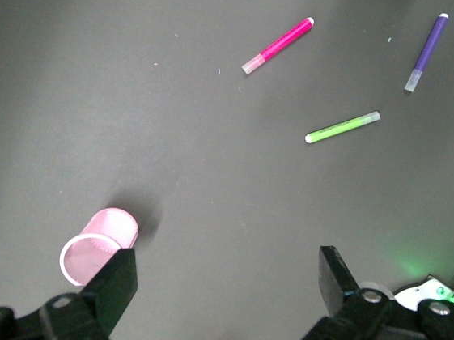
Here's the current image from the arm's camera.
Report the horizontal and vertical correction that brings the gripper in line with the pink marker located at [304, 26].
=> 9.7 cm to the right, 22.3 cm up
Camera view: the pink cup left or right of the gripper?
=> left
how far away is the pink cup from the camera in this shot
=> 48.3 cm
